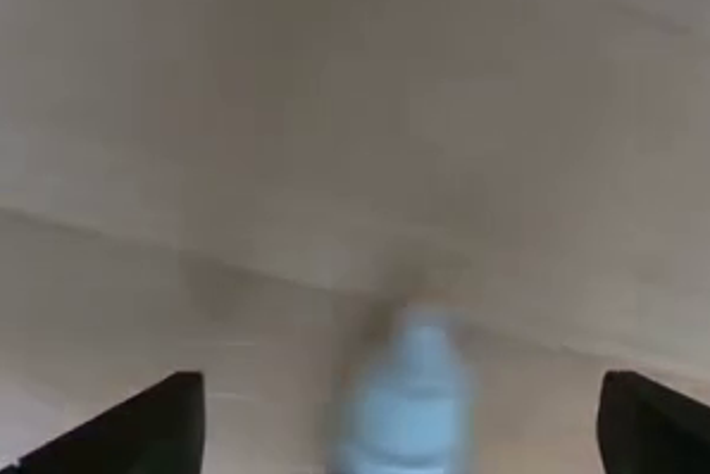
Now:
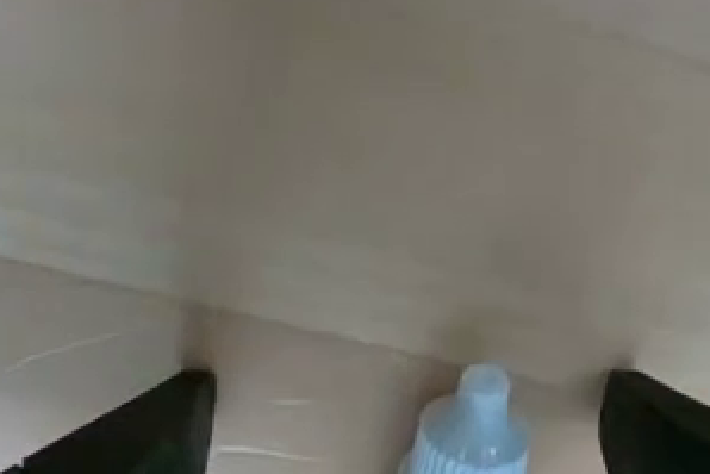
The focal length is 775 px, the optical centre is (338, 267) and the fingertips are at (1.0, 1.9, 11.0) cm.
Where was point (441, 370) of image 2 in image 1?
[378, 307]
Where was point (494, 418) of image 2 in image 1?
[434, 355]
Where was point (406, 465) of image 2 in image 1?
[347, 404]
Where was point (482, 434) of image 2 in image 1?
[421, 371]
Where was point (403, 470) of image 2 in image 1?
[345, 408]
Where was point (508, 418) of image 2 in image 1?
[449, 355]
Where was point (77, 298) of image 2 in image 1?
[60, 248]
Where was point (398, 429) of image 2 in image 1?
[337, 367]
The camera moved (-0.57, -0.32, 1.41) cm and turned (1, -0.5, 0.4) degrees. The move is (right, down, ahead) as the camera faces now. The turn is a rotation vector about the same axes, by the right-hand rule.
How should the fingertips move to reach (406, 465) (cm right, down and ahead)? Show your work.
Match in image 1: (347, 404)
Lens distortion: small
Corrected for the turn = (347, 404) rotated by (-1, 0.5, -0.4) degrees = (355, 418)
Shift in x = 355 - 406 = -51 px
Pixels from centre = 355 - 338 = 17 px
Depth = (focal length * move right - pixels from centre * move ahead) / shift = (775 * (-0.57) - 17 * 1.41) / (-51) = (-441.75 - 23.97) / (-51) = -465.72 / (-51) = 9.1 cm
Right of the camera = (x - centre x) * depth / focal length = (406 - 338) * 9.1 / 775 = 0.8 cm
Down from the camera = (y - centre y) * depth / focal length = (465 - 267) * 9.1 / 775 = 2.3 cm
Offset = (right, down, depth) - fingertips = (0.8, 2.3, 9.1) - (1.0, 1.9, 11.0) = (-0.2, 0.4, -1.9) cm
If I closed now, would that point be between the fingertips? yes
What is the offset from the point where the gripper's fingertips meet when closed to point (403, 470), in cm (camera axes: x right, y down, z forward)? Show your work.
Match in image 1: (345, 408)
Lens distortion: small
Corrected for the turn = (345, 408) rotated by (-1, 0.5, -0.4) degrees = (353, 422)
Shift in x = 353 - 403 = -50 px
Pixels from centre = 353 - 338 = 15 px
Depth = (focal length * move right - pixels from centre * move ahead) / shift = (775 * (-0.57) - 15 * 1.41) / (-50) = (-441.75 - 21.15) / (-50) = -462.9 / (-50) = 9.3 cm
Right of the camera = (x - centre x) * depth / focal length = (403 - 338) * 9.3 / 775 = 0.8 cm
Down from the camera = (y - centre y) * depth / focal length = (470 - 267) * 9.3 / 775 = 2.4 cm
Offset = (right, down, depth) - fingertips = (0.8, 2.4, 9.3) - (1.0, 1.9, 11.0) = (-0.2, 0.5, -1.7) cm
If I closed now, would that point be between the fingertips? yes
